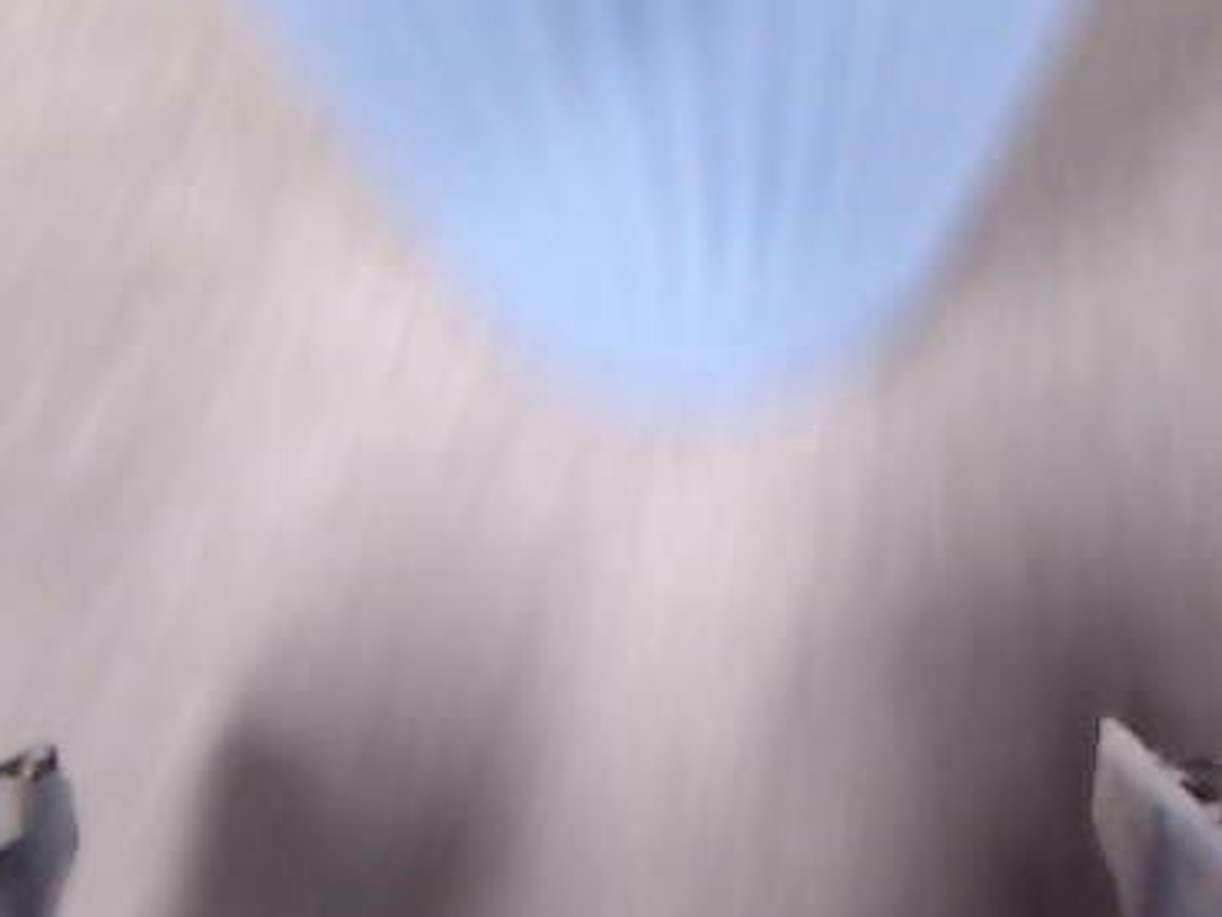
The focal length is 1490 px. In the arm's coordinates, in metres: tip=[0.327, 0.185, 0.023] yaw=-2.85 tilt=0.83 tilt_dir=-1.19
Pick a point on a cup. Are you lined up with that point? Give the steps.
Cup: pixel (659, 24)
Going straight down, the gripper lands at: (610, 824)
Offset right in the image: about 0.008 m
Offset up in the image: about 0.027 m
Image right, in the arm's axes = (cos(yaw), sin(yaw)) = (cos(-2.85), sin(-2.85)) = (-0.958, -0.287)
Image up, in the arm's axes = (-sin(yaw), cos(yaw)) = (0.287, -0.958)
Move = offset right * image right + offset up * image up = 0.008 * (-0.958, -0.287) + 0.027 * (0.287, -0.958) = (0.000, -0.028) m
New position = tip + move = (0.327, 0.185) + (0.000, -0.028) = (0.327, 0.157) m
Distance to move = sqrt(0.000^2 + (-0.028)^2) = 0.028 m
Lined up (within 0.02 m)? 0.028 >= 0.02, so no
